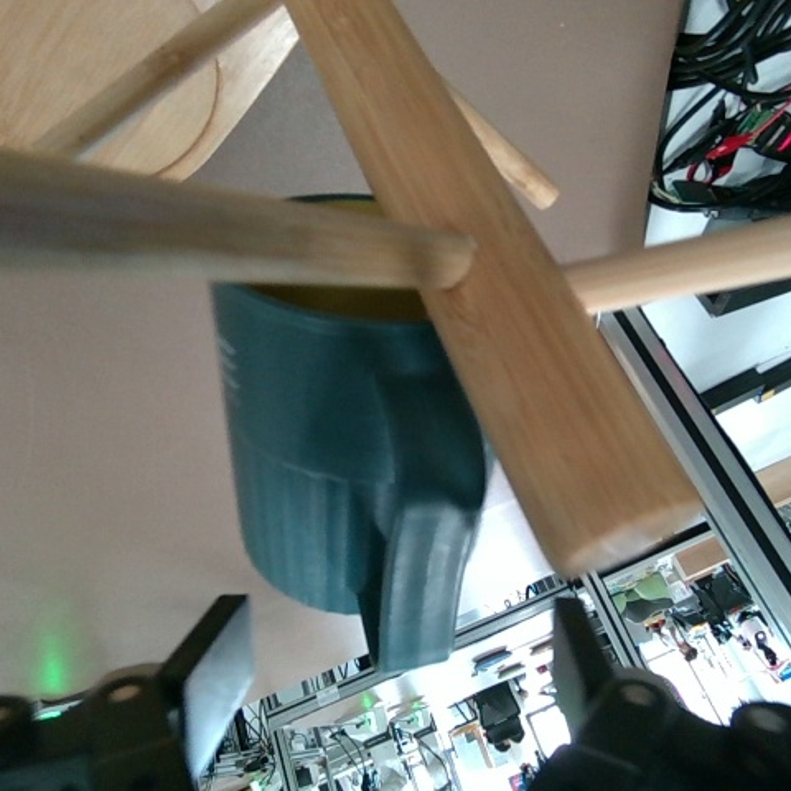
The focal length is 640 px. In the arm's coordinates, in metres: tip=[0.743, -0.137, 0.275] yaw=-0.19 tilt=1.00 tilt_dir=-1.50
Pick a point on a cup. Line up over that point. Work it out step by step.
Cup: pixel (327, 478)
Spot straight below the gripper: (193, 70)
Offset right in the picture: about -0.003 m
Offset up in the picture: about 0.052 m, ignoring height (the point only appears below the landing spot because of the viewpoint)
Picture right, in the arm's axes = (cos(yaw), sin(yaw)) = (cos(-0.19), sin(-0.19)) = (0.982, -0.189)
Picture up, in the arm's axes = (-sin(yaw), cos(yaw)) = (0.189, 0.982)
Move = offset right * picture right + offset up * picture up = -0.003 * (0.982, -0.189) + 0.052 * (0.189, 0.982) = (0.007, 0.052) m
New position = tip + move = (0.743, -0.137) + (0.007, 0.052) = (0.750, -0.085) m
Length of the move = sqrt(0.007^2 + 0.052^2) = 0.052 m
Lined up already (within 0.02 m)? 0.052 >= 0.02, so no
